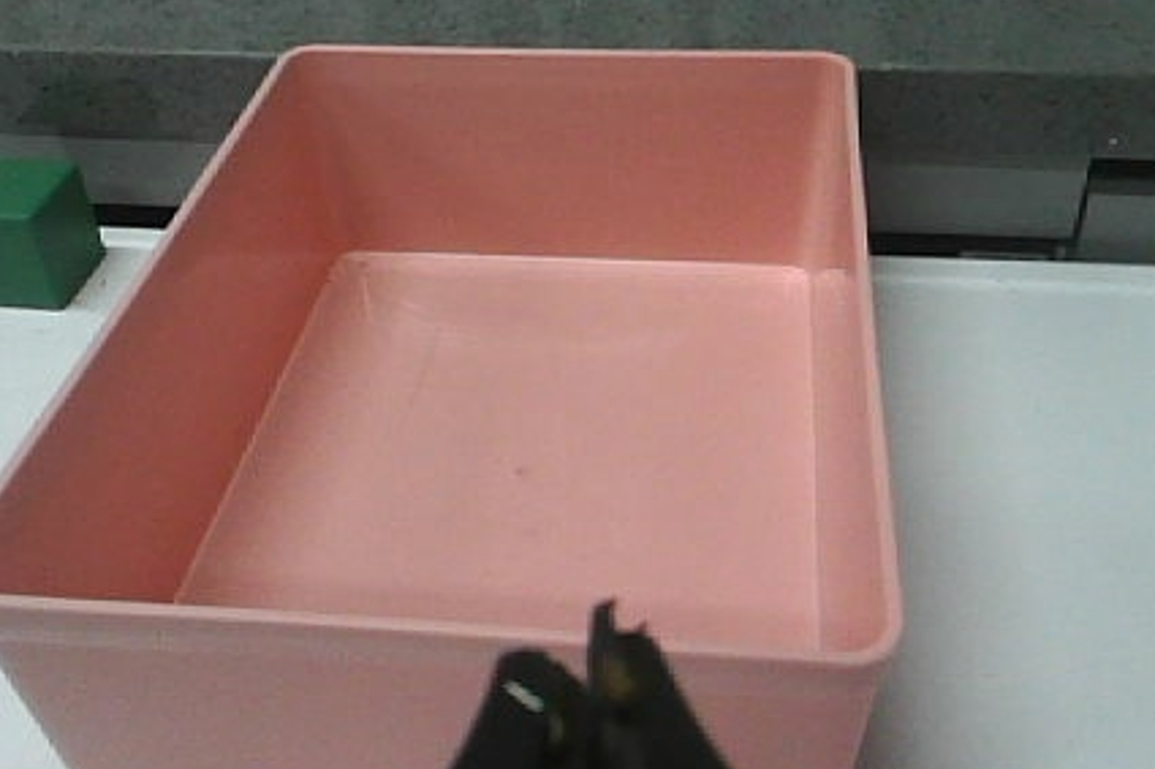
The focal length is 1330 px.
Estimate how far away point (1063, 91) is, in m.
0.55
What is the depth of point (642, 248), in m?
0.61
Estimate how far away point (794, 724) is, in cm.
32.4
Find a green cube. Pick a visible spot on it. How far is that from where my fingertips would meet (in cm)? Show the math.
Where the fingertips would meet: pixel (591, 748), depth ~ 11.7 cm
Green cube: pixel (17, 235), depth ~ 58.4 cm
Forward = object depth - fingertip depth = 58.4 - 11.7 = 46.7 cm
Right of the fingertips ~ -23.7 cm
Down from the fingertips ~ -9.5 cm
Distance = sqrt(forward**2 + right**2 + down**2) = sqrt(46.7**2 + (-23.7)**2 + (-9.5)**2) = 53.2 cm
